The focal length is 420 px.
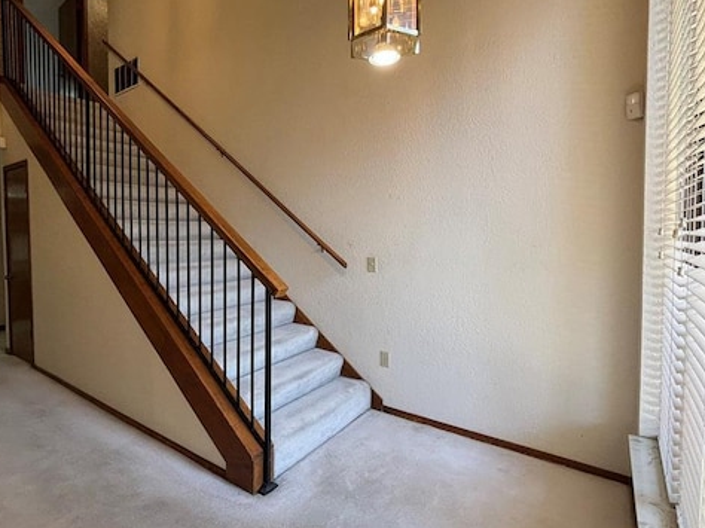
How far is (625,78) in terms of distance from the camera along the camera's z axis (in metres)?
2.23

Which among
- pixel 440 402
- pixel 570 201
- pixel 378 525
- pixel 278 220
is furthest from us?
pixel 278 220

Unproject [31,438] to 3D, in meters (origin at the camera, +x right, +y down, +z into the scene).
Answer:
(-2.03, 1.10, 2.49)

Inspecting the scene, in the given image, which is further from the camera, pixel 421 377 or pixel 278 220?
pixel 278 220

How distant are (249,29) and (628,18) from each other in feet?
9.22

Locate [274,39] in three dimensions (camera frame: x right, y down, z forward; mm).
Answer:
(-671, -1903, 3408)

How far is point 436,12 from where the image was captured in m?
2.67

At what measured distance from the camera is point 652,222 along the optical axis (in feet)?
7.00

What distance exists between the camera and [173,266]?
2.98m

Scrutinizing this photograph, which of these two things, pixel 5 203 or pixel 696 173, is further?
pixel 5 203

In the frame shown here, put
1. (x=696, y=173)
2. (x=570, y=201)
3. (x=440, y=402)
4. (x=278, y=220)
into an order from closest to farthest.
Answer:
(x=696, y=173) < (x=570, y=201) < (x=440, y=402) < (x=278, y=220)

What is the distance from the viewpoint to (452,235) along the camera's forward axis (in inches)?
108

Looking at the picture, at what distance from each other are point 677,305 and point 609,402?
2.89 ft

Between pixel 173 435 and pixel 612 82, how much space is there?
3.12 m

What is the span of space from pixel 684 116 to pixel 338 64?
2201 millimetres

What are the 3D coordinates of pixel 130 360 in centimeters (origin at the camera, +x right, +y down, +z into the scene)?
(-149, 64, 267)

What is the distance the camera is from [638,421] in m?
2.32

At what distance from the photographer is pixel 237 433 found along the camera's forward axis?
217 cm

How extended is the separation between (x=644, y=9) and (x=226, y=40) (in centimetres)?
315

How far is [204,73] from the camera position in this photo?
389 centimetres

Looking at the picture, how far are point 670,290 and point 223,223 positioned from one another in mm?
2091

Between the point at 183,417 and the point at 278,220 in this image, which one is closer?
the point at 183,417

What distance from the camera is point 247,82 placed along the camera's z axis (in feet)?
11.8
